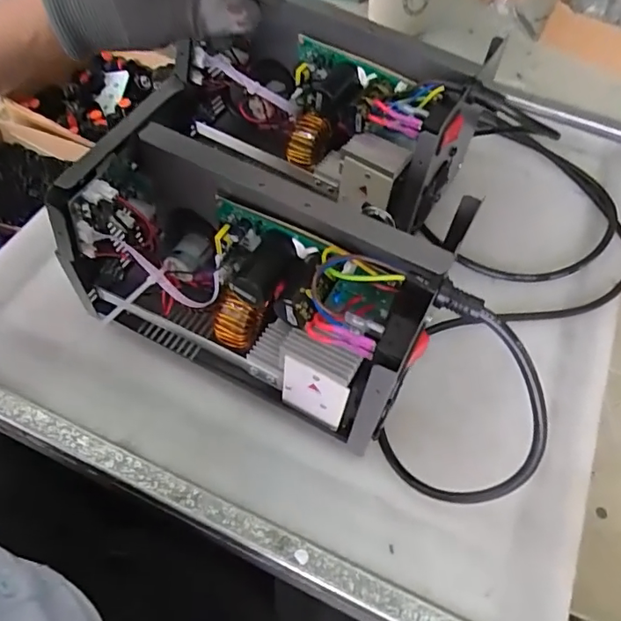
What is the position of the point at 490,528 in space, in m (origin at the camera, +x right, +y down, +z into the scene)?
(0.140, 0.169, 0.416)

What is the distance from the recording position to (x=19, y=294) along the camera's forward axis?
20.03 inches

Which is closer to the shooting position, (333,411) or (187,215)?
(333,411)

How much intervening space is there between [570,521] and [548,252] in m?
0.290

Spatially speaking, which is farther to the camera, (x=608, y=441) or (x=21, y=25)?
(x=608, y=441)

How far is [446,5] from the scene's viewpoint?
0.761 m

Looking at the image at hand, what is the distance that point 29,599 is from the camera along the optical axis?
278 millimetres

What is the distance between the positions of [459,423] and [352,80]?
0.328m

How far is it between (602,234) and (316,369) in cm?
40.0

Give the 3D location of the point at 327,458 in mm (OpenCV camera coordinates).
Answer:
(14, 119, 429)

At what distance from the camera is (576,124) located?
676 mm

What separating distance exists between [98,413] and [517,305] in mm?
404

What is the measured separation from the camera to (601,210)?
0.605m

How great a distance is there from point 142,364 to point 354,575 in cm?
24.3

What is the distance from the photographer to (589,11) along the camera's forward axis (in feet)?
2.524

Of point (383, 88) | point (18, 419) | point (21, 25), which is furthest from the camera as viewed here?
point (383, 88)

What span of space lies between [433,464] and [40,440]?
329 millimetres

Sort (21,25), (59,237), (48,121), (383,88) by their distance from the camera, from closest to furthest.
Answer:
(21,25) < (59,237) < (383,88) < (48,121)

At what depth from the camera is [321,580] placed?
0.392 metres

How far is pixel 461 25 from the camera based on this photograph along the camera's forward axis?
0.800 metres

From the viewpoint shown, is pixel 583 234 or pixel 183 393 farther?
pixel 583 234

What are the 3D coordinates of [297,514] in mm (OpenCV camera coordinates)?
(-10, 159, 418)

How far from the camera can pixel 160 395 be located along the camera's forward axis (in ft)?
1.516
